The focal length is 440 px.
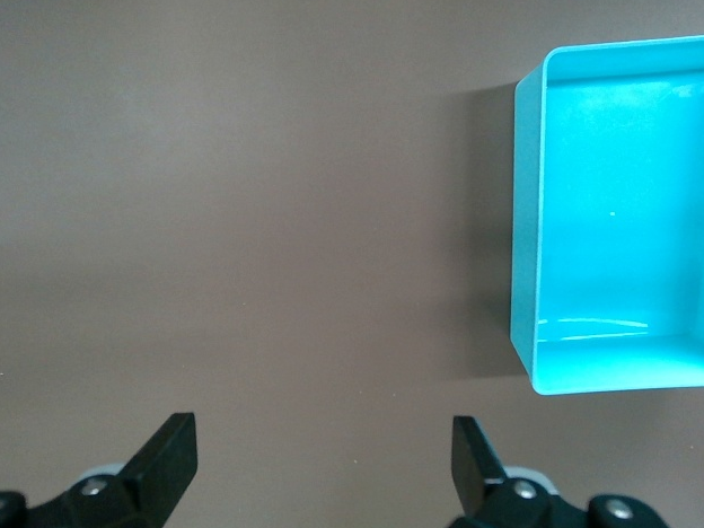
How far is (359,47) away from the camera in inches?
17.85

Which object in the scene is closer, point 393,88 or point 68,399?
point 393,88

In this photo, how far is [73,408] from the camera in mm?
569

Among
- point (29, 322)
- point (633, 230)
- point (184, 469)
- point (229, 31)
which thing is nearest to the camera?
point (184, 469)

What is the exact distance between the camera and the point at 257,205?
1.630 feet

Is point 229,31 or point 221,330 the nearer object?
point 229,31

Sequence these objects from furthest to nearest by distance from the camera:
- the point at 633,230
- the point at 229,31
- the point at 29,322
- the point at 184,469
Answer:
the point at 29,322, the point at 633,230, the point at 229,31, the point at 184,469

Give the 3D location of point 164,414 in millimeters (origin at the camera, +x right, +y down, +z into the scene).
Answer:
(-245, 196, 567)

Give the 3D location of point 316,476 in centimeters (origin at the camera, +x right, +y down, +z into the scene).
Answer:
(-4.8, 28.6, 58.3)

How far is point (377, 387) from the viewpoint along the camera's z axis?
1.798ft

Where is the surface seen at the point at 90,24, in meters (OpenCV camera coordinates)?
(-0.272, -0.250, 0.456)

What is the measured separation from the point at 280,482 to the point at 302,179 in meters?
0.404

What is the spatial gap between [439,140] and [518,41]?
4.96 inches

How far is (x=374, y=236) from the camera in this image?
1.644 feet

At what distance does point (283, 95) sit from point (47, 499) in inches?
24.87

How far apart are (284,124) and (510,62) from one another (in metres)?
0.247

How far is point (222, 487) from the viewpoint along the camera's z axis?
593 mm

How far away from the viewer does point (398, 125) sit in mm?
471

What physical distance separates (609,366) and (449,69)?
1.176ft

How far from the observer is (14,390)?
565mm

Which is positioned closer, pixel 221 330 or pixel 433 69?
pixel 433 69

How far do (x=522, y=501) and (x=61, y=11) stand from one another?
1.920 ft

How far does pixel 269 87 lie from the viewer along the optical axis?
1.528 feet
